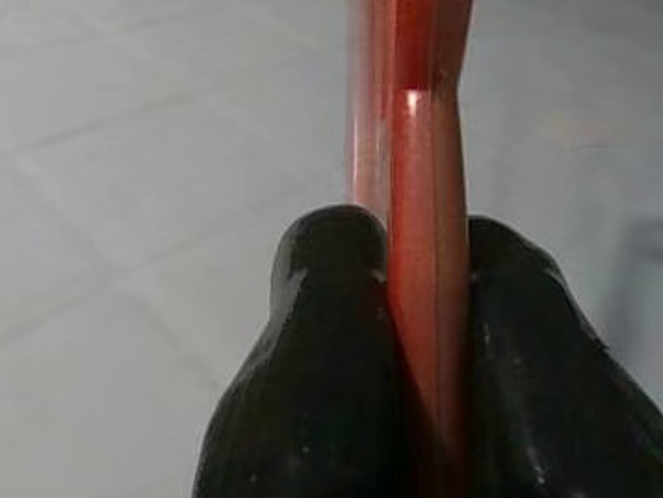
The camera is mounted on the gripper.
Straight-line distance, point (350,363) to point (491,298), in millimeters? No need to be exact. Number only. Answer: 16
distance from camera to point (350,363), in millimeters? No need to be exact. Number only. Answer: 64
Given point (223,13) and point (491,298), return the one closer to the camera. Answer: point (491,298)
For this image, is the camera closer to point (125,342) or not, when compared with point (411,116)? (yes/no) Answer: no
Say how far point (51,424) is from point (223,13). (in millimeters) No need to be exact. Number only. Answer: 381
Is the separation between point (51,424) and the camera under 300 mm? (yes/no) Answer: yes
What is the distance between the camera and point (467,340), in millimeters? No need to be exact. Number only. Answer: 71
